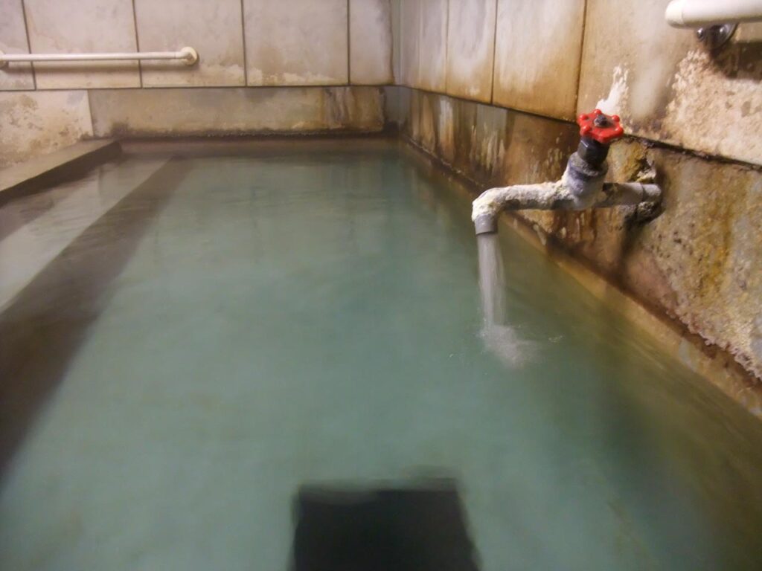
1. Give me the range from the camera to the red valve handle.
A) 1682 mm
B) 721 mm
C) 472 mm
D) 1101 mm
D
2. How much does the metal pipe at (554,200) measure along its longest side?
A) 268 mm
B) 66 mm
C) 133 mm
A
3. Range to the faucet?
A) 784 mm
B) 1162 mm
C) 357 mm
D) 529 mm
B
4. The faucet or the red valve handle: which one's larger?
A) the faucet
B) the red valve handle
A
